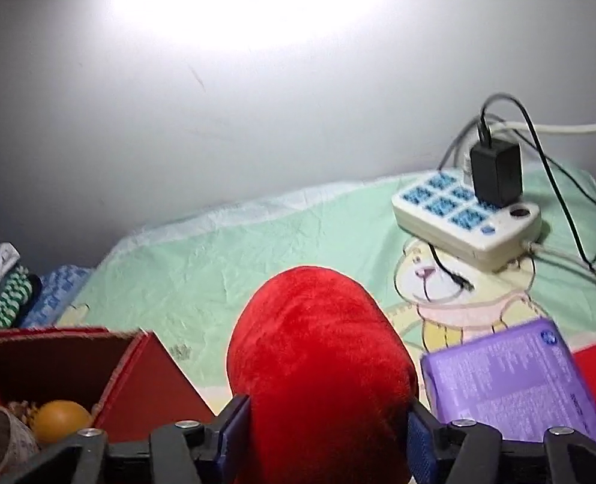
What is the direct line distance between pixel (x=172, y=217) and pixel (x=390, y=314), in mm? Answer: 465 millimetres
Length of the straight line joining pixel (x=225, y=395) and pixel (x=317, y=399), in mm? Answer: 298 millimetres
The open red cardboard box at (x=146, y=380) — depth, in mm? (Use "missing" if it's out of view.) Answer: 279 millimetres
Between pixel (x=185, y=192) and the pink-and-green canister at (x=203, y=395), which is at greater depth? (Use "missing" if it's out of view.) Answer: missing
